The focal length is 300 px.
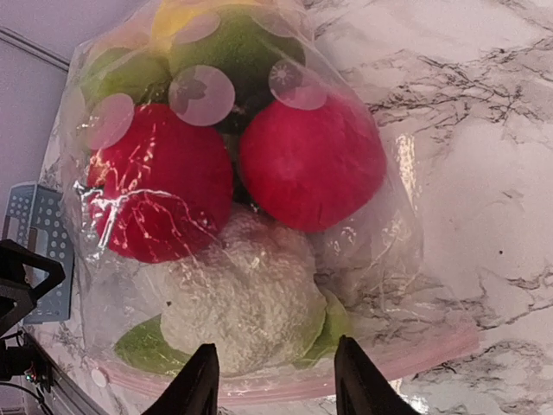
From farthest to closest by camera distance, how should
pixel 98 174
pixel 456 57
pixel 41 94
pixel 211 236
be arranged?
pixel 41 94, pixel 456 57, pixel 211 236, pixel 98 174

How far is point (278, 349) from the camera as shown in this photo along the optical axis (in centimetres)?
14.2

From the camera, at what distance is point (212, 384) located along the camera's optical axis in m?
0.088

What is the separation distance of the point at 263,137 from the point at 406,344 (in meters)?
0.141

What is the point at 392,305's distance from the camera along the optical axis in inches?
6.30

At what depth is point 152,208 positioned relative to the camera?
0.371 feet

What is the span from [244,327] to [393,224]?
10.5cm

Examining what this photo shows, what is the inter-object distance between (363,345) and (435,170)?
4.56 inches

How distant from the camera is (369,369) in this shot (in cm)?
7.2

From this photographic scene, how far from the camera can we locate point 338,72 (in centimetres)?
21.3

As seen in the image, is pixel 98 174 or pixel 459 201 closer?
pixel 98 174

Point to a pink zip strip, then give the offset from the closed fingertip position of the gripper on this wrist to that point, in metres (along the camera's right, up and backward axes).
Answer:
(424, 353), offset (0.088, -0.035, -0.049)

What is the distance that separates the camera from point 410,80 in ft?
0.594

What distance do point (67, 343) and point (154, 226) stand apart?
41.9 centimetres

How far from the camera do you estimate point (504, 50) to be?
5.74 inches

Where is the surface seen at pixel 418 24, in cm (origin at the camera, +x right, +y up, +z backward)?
(11.6, 14.1, -18.4)

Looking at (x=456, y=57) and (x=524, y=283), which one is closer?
(x=524, y=283)

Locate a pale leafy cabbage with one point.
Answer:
(237, 303)

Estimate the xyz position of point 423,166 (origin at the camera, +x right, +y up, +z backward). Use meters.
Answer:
(0.095, 0.024, -0.167)
